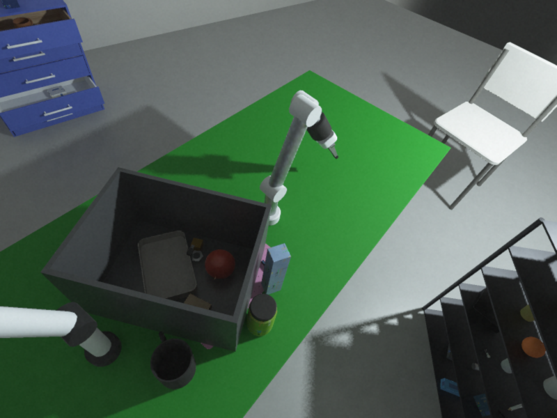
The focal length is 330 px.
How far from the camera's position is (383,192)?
118.4 centimetres

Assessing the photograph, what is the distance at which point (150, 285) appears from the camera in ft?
2.850

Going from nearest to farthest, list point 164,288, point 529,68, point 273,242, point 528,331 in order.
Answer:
point 164,288
point 273,242
point 528,331
point 529,68

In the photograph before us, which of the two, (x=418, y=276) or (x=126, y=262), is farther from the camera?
(x=418, y=276)

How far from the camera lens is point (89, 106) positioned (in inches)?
84.17

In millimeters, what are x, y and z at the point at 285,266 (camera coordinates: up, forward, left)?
(-139, 788, -16)

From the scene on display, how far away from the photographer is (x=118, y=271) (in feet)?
2.902

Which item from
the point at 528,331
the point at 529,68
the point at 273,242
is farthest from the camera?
the point at 529,68

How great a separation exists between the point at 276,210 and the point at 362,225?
29.3 cm

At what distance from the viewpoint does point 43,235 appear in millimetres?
926

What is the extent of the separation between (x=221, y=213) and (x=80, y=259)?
340 mm

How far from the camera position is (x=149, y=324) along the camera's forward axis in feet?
2.547

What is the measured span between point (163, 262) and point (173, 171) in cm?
35.8

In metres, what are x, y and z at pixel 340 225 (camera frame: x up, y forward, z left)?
(-0.054, 1.072, -0.203)

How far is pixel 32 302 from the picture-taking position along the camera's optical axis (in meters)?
0.815

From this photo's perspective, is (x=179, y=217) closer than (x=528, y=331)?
Yes

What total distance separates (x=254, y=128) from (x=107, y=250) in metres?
0.723

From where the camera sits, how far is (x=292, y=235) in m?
1.027

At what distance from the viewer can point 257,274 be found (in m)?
0.930

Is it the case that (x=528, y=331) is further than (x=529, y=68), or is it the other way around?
(x=529, y=68)

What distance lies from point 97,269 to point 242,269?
1.216 ft

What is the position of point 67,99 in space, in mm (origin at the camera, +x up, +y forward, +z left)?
(679, 2018, 1309)

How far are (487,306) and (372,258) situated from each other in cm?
62.8
